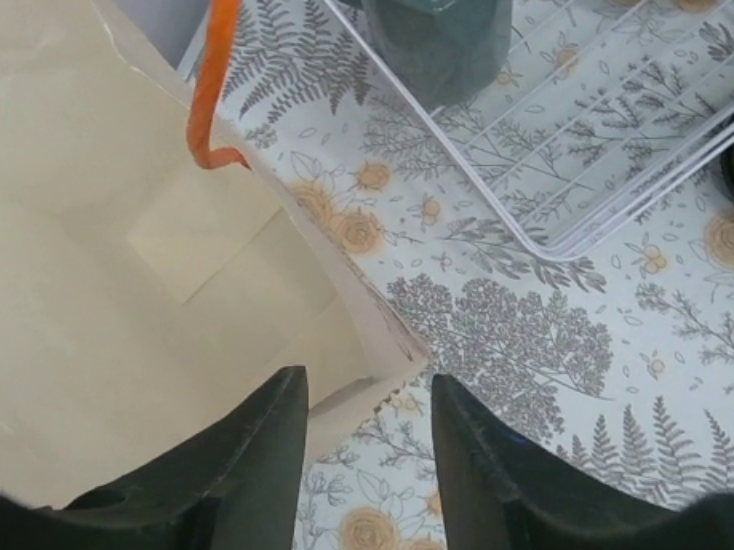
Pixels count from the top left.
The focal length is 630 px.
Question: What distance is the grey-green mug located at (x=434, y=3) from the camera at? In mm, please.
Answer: about 297 mm

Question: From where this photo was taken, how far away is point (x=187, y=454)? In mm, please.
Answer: about 91 mm

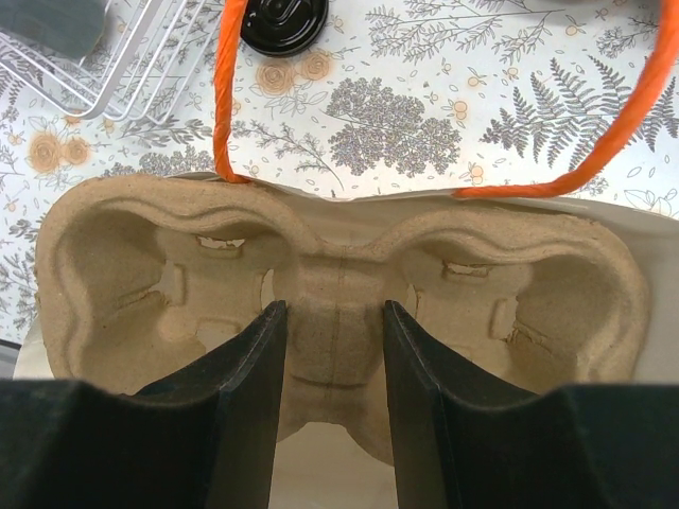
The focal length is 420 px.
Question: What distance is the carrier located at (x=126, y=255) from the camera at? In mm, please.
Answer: about 162 mm

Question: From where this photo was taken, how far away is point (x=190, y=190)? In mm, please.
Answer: about 134 mm

